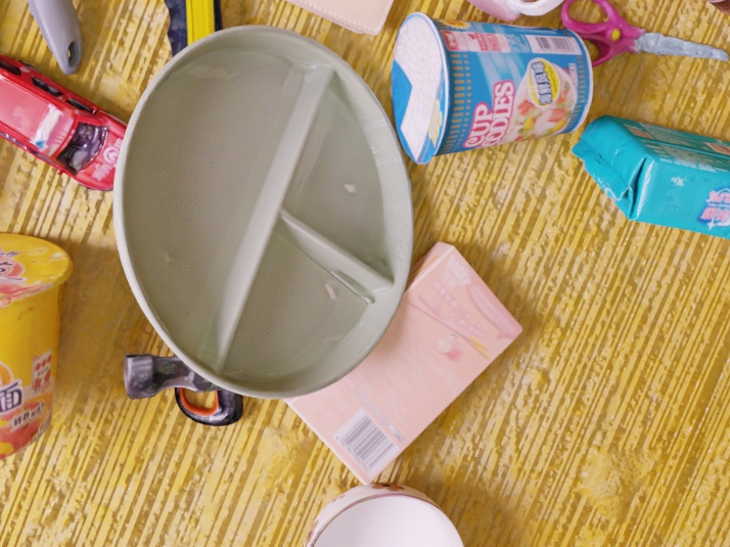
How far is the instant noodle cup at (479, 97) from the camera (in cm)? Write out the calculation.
Edge pixels: (391, 87), (592, 87)
Physical span ≈ 13.3 cm
Span in the image = 592 - 391 = 201 px
Focal length ≈ 940 px
Distance = focal length * physical span / span in the image = 940 * 13.3 / 201 = 62.2 cm
